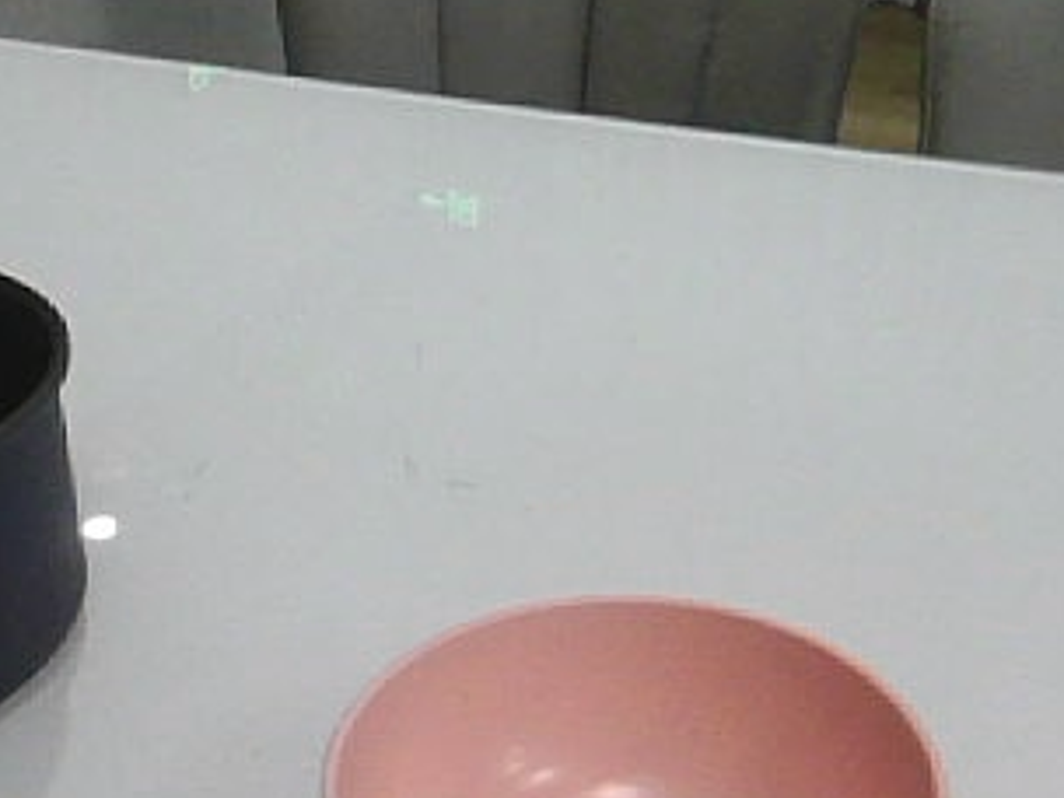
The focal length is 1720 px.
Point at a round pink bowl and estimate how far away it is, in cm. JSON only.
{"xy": [593, 740], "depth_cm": 42.3}
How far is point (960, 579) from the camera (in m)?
0.54
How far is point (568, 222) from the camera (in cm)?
80.2
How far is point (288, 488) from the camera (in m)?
0.59
